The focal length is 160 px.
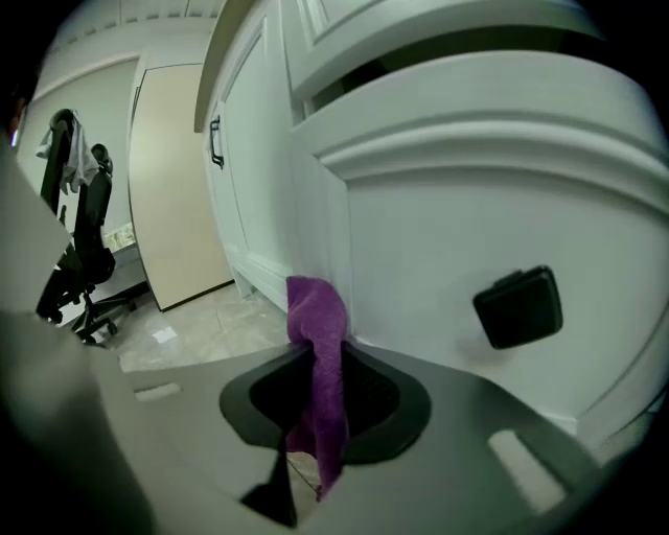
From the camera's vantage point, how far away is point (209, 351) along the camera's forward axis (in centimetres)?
38.7

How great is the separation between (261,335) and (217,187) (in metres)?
0.474

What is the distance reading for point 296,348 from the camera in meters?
0.093

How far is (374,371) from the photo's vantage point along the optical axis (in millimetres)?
65

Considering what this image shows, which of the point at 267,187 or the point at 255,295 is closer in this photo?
the point at 267,187

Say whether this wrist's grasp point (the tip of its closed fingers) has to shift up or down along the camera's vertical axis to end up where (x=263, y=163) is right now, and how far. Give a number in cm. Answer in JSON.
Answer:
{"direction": "up", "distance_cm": 17.7}

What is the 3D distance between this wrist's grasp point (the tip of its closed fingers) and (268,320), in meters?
0.478

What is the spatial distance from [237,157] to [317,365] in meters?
0.315

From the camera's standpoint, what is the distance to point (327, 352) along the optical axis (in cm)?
9.5

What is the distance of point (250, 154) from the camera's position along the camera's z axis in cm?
18.1

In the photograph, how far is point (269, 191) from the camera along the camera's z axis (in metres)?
0.181

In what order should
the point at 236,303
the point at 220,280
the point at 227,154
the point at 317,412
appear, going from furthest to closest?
the point at 220,280 > the point at 236,303 > the point at 227,154 > the point at 317,412

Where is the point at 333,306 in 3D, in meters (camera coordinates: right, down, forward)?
(0.001, 0.030, 0.111)

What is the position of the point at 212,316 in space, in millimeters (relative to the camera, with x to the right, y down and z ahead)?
(-506, 216, 557)

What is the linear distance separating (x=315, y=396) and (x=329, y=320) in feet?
0.176

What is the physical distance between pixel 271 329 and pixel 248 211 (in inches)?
14.56

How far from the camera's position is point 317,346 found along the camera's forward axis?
0.097 metres

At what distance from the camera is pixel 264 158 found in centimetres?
16.0

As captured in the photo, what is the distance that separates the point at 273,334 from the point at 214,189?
515 mm

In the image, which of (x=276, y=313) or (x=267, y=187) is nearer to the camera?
(x=267, y=187)

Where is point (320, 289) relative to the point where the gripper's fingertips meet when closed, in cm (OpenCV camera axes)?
(-0.2, -3.4, 1.0)

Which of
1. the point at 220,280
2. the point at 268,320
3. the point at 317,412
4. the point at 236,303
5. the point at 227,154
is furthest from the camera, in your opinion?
the point at 220,280

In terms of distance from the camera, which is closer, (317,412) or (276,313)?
(317,412)

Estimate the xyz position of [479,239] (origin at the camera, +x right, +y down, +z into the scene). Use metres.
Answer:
(0.076, -0.013, 0.064)

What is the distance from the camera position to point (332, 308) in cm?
11.0

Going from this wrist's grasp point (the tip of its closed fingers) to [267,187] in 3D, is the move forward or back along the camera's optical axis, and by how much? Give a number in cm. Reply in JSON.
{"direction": "forward", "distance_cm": 7.5}

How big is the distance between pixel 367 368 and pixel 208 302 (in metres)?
0.887
